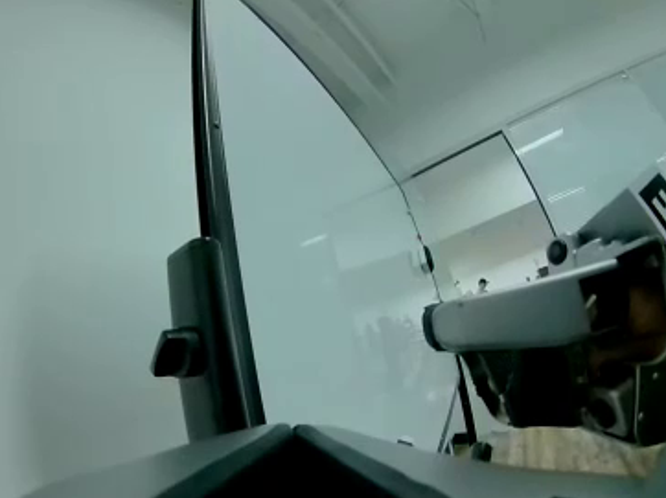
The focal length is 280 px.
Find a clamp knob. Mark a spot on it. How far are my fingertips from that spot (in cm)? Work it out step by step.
Where the fingertips would meet: pixel (311, 413), depth ~ 11.0 cm
Clamp knob: pixel (181, 357), depth ~ 11.5 cm
Forward = object depth - fingertip depth = 11.5 - 11.0 = 0.5 cm
Right of the fingertips ~ -5.7 cm
Down from the fingertips ~ -2.2 cm
Straight-line distance = sqrt(forward**2 + right**2 + down**2) = sqrt(0.5**2 + (-5.7)**2 + (-2.2)**2) = 6.1 cm
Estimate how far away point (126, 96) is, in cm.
67.8
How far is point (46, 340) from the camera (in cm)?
40.1
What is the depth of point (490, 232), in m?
2.597
